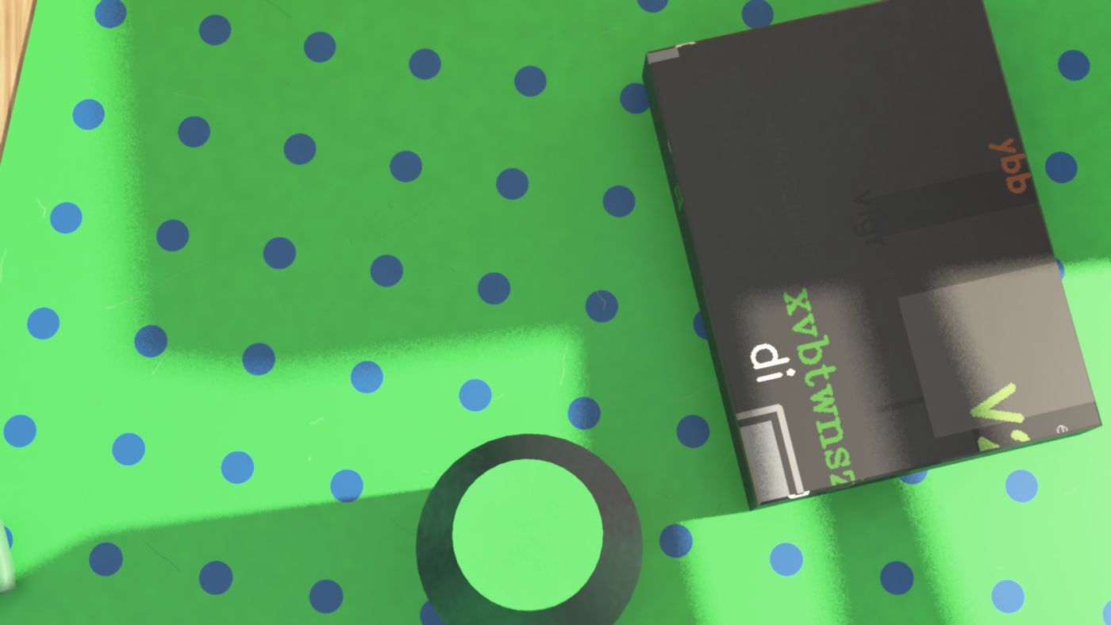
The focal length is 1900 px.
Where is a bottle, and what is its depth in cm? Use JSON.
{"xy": [529, 536], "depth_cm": 38.0}
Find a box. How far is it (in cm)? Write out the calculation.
Location: (866, 247)
Edge pixels: (814, 15), (926, 469)
Span in pixels = √((926 − 814)² + (469 − 15)²) = 468 px
True span ≈ 13.2 cm
Depth = focal length × true span ÷ span in pixels = 1900 × 13.2 ÷ 468 = 53.6 cm
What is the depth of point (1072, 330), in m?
0.523
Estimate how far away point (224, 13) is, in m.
0.563
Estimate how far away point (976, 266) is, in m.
0.526
